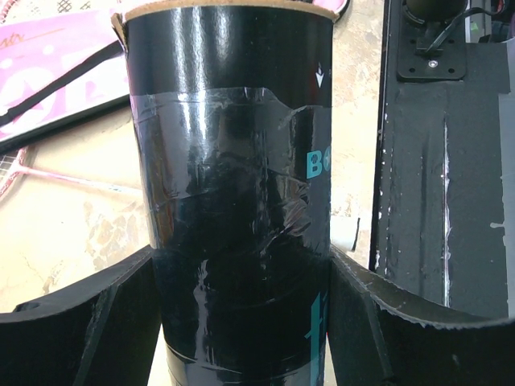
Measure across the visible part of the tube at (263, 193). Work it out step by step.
Actual size ≈ 5.8 cm
Edge pixels: (145, 193), (330, 193)
Size in the image = 330 - 145 = 185 px
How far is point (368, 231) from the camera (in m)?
0.32
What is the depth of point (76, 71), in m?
0.42
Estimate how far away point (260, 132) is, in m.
0.08
